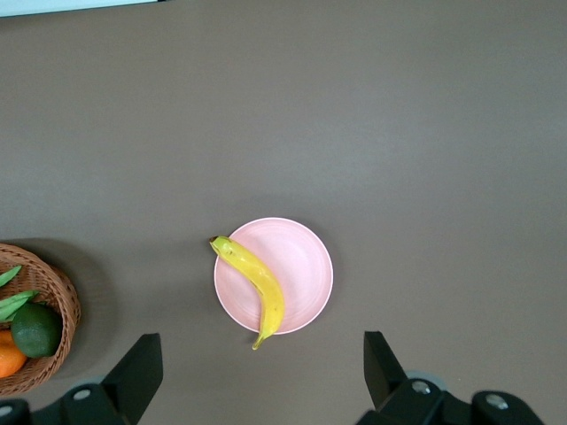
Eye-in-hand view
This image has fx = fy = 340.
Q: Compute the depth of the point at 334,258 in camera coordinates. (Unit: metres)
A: About 0.593 metres
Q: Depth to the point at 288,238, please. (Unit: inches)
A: About 23.0 inches
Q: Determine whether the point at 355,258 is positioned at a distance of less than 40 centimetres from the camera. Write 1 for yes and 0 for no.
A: 0
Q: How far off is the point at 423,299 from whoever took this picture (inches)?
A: About 23.5 inches
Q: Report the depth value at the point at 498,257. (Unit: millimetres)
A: About 592 millimetres
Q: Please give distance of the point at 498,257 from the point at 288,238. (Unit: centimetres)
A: About 36.7 centimetres
